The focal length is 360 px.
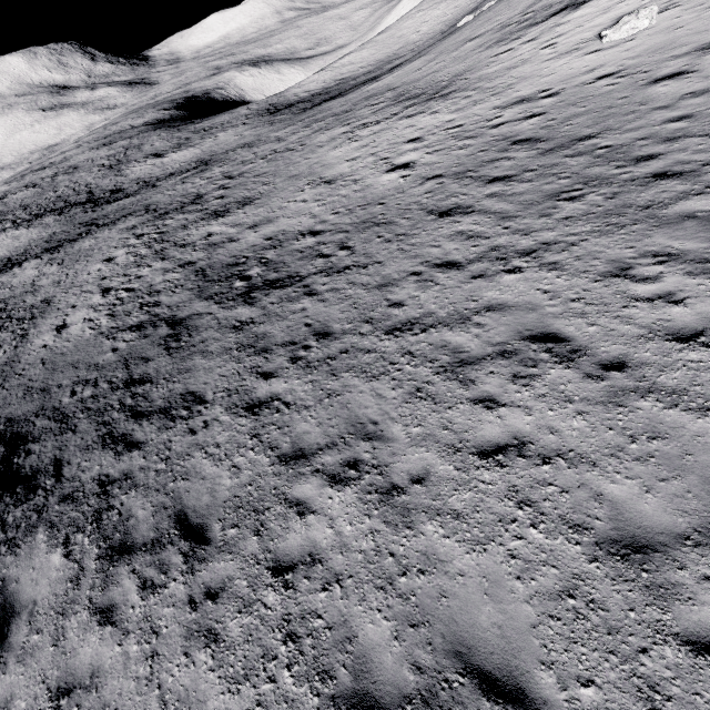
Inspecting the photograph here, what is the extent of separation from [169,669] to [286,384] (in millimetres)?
5743

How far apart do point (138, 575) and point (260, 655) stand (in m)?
3.26

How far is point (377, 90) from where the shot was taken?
31.3m

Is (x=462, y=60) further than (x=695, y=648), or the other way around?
(x=462, y=60)

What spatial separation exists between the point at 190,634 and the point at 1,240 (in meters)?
54.4

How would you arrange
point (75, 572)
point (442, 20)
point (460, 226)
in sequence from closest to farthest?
point (75, 572) → point (460, 226) → point (442, 20)

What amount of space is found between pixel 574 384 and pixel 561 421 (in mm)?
835

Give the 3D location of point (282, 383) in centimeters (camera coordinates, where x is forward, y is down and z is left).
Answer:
(945, 75, 193)

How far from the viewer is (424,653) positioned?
15.5 feet

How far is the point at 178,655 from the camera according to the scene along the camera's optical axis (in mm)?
5742

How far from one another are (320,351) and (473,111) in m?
16.1

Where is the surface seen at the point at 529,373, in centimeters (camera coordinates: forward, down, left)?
(704, 36, -347)

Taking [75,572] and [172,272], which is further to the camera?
[172,272]

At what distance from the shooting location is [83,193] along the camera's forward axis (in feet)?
158

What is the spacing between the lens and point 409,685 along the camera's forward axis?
4.57 meters

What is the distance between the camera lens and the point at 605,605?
4.45m

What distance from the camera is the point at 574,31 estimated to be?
18.5 meters

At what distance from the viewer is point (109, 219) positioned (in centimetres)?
3328

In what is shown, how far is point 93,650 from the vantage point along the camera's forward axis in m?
6.22

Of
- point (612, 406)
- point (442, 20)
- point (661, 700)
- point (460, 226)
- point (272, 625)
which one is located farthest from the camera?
point (442, 20)

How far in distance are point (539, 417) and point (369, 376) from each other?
12.2 feet

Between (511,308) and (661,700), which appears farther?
(511,308)

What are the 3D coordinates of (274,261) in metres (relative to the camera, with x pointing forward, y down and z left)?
(14.98, -3.95, 3.39)
